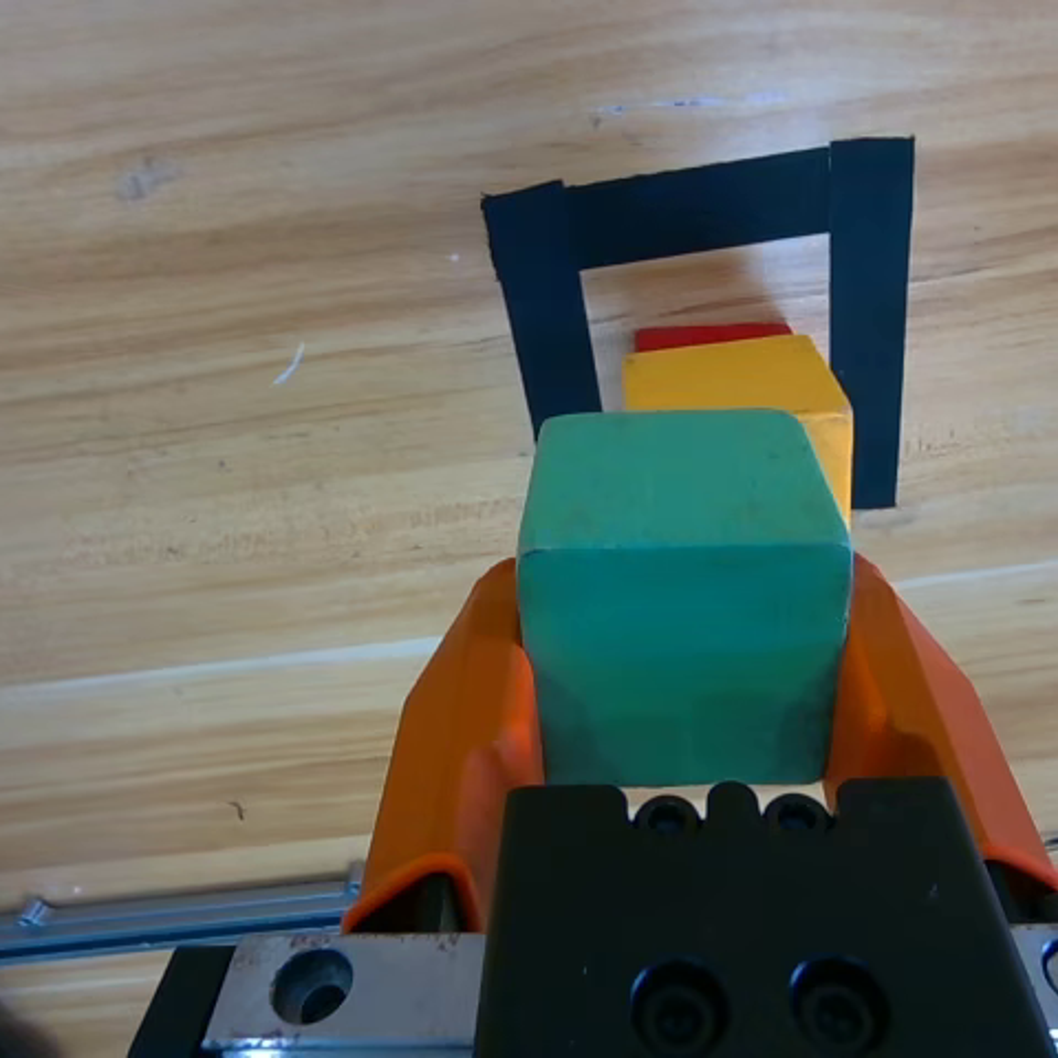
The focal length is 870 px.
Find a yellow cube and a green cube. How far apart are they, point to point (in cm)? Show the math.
Yellow cube: pixel (757, 373), depth ~ 16.9 cm
Green cube: pixel (682, 538), depth ~ 10.8 cm
Difference across the image ~ 3.7 cm
Depth difference = 16.9 - 10.8 = 6.1 cm
Total distance = sqrt(difference across the image**2 + depth difference**2) = sqrt(3.7**2 + 6.1**2) = 7.1 cm
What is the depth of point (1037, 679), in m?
0.296
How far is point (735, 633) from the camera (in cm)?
11.3
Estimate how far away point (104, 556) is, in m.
0.259
